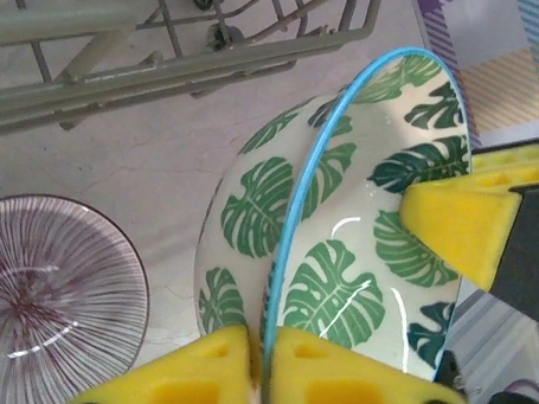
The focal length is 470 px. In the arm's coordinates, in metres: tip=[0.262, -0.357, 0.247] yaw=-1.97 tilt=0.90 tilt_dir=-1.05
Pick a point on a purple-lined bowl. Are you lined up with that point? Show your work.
Purple-lined bowl: pixel (15, 310)
Where the gripper would land if it went straight down: (27, 308)
Gap right in the picture ≈ -0.006 m
Gap up in the picture ≈ -0.001 m
Picture right, in the arm's axes = (cos(yaw), sin(yaw)) = (cos(-1.97), sin(-1.97)) = (-0.389, -0.921)
Picture up, in the arm's axes = (-sin(yaw), cos(yaw)) = (0.921, -0.389)
Move = gap right * picture right + gap up * picture up = -0.006 * (-0.389, -0.921) + (-0.001) * (0.921, -0.389) = (0.001, 0.006) m
Target = tip + move = (0.262, -0.357) + (0.001, 0.006) = (0.263, -0.351) m
Distance to move = sqrt(0.001^2 + 0.006^2) = 0.006 m
Lined up (within 0.02 m)? 0.006 < 0.02, so yes
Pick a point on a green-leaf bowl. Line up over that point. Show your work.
Green-leaf bowl: pixel (358, 283)
Where the gripper would land if it went straight down: (27, 308)
Gap right in the picture ≈ 0.078 m
Gap up in the picture ≈ 0.012 m
Picture right, in the arm's axes = (cos(yaw), sin(yaw)) = (cos(-1.97), sin(-1.97)) = (-0.389, -0.921)
Picture up, in the arm's axes = (-sin(yaw), cos(yaw)) = (0.921, -0.389)
Move = gap right * picture right + gap up * picture up = 0.078 * (-0.389, -0.921) + 0.012 * (0.921, -0.389) = (-0.019, -0.077) m
Target = tip + move = (0.262, -0.357) + (-0.019, -0.077) = (0.243, -0.434) m
Distance to move = sqrt((-0.019)^2 + (-0.077)^2) = 0.079 m
Lined up before the move (within 0.02 m)? 0.079 >= 0.02, so no
